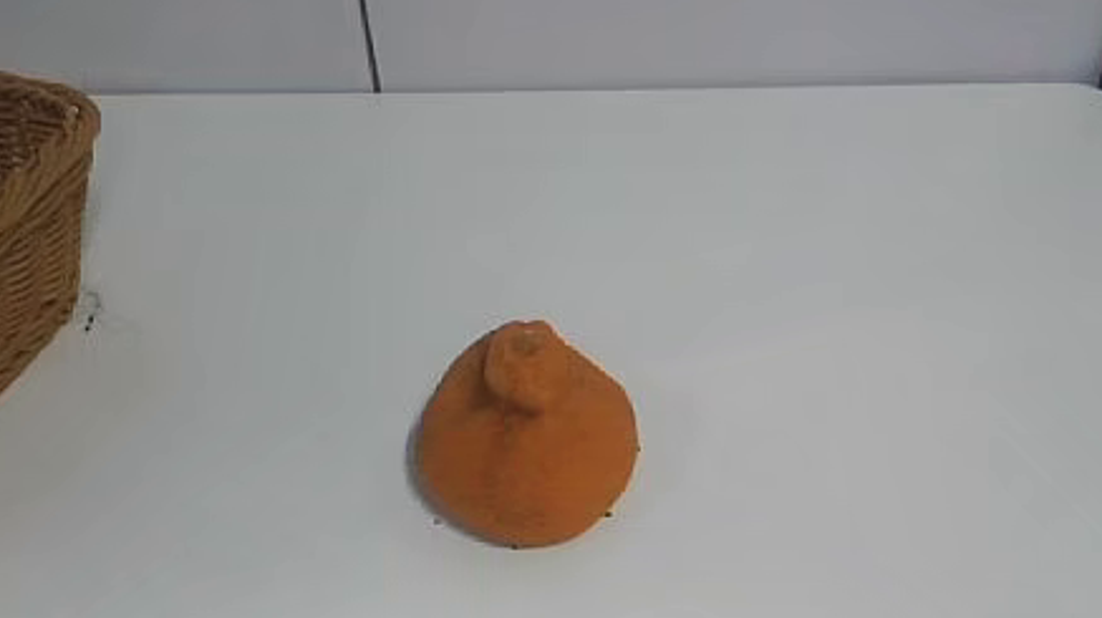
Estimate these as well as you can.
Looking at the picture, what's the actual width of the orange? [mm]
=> 80 mm.
